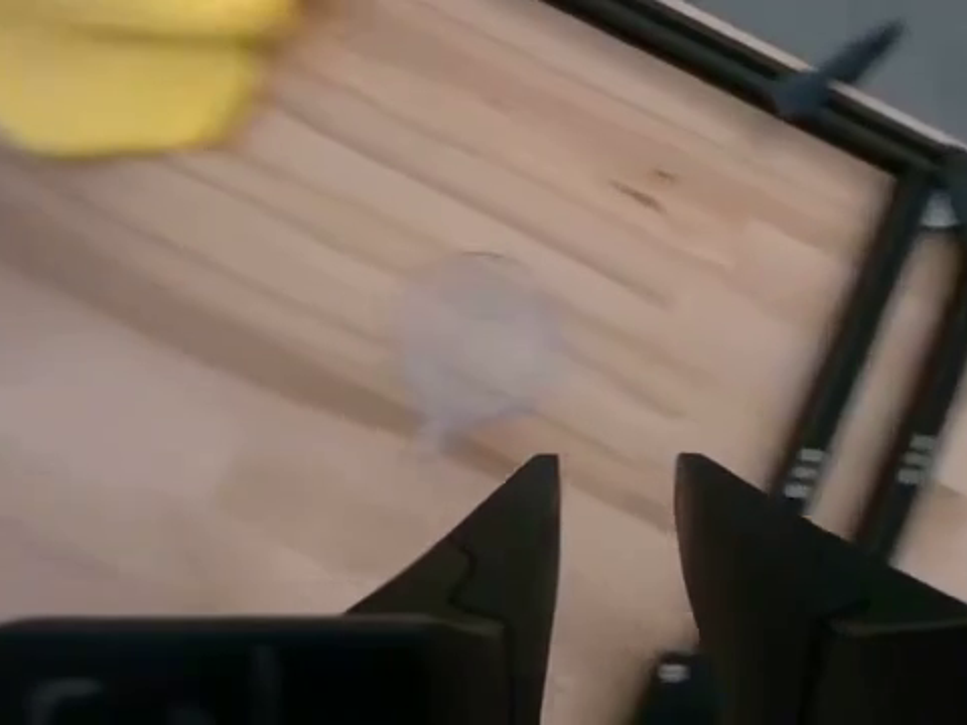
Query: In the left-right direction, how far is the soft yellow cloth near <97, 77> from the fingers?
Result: 26.4 centimeters to the left or so.
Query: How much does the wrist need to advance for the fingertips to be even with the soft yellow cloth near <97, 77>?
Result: The soft yellow cloth near <97, 77> is 28.7 centimeters ahead.
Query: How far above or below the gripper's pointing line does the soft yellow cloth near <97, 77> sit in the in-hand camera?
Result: Should be 8.0 centimeters up.
